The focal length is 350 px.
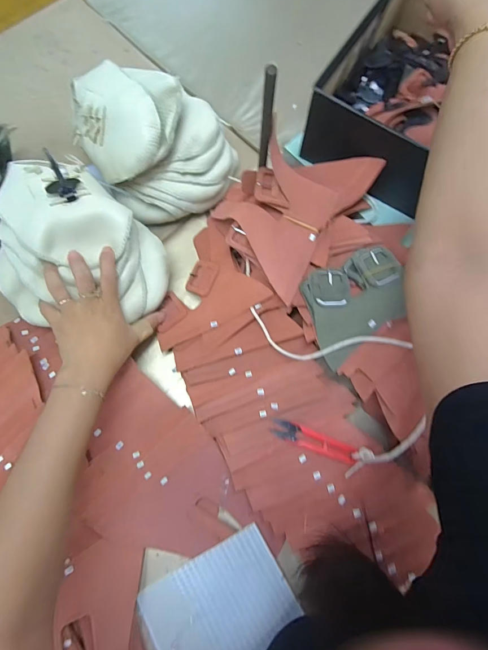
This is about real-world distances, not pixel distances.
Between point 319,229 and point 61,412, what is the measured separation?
351mm

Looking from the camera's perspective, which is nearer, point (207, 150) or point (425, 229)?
point (425, 229)

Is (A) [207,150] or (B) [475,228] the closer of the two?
(B) [475,228]

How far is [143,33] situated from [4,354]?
597 millimetres

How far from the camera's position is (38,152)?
0.54 m

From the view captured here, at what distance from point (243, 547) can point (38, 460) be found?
0.24 m

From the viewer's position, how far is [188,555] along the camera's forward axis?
0.41 m

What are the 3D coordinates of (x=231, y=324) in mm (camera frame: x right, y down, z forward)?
(-16, -1, 438)

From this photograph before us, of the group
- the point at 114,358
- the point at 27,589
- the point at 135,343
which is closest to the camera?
the point at 27,589

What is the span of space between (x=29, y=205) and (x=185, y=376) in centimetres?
27.1

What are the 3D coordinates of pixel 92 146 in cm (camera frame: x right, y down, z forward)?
(-20.7, -24.4, 46.9)

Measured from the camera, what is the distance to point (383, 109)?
48.3cm

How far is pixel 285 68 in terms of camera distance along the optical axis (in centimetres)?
59.0

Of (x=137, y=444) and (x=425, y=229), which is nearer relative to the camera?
(x=425, y=229)

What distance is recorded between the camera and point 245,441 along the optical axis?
0.41 m

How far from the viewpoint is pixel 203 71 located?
23.42 inches

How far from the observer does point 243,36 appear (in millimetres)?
600

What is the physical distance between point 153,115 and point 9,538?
450 mm

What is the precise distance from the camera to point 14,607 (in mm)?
250

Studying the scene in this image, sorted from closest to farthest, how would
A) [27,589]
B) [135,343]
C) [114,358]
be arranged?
[27,589] < [114,358] < [135,343]

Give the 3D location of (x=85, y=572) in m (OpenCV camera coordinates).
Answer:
(-0.173, 0.270, 0.390)

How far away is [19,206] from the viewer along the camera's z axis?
1.322 ft

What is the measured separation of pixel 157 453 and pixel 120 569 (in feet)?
0.42
